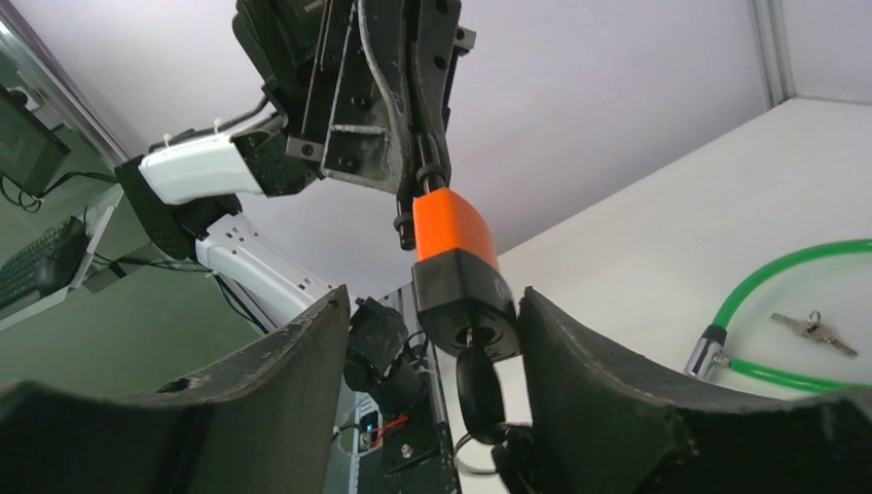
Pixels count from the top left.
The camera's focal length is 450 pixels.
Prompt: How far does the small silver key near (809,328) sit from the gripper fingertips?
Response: 0.417 meters.

